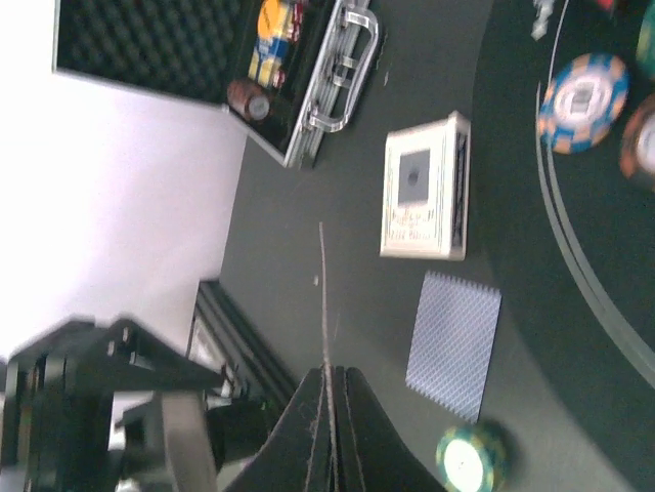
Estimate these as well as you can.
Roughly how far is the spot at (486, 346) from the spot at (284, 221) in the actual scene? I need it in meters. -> They're about 0.284 meters apart.
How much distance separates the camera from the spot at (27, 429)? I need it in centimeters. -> Approximately 19.5 centimeters.
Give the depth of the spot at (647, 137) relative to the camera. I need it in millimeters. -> The spot at (647, 137) sits about 177 millimeters away.
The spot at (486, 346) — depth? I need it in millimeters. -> About 252 millimeters from the camera.
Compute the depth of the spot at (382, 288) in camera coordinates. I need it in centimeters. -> Approximately 33.2 centimeters.
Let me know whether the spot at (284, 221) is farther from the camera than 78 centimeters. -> nope
